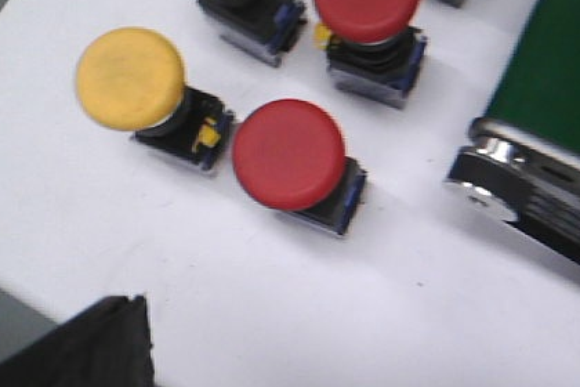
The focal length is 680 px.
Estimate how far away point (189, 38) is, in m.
0.319
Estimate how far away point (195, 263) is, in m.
0.292
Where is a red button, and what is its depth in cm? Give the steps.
Position in the image: (287, 152)
Opposite edges: (232, 155), (344, 155)
Span in pixels = 344 - 232 = 112 px
Physical span ~ 3.7 cm
Distance from the camera = focal length * physical span / span in pixels = 680 * 3.7 / 112 = 22.5 cm
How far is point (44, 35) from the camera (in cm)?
32.3
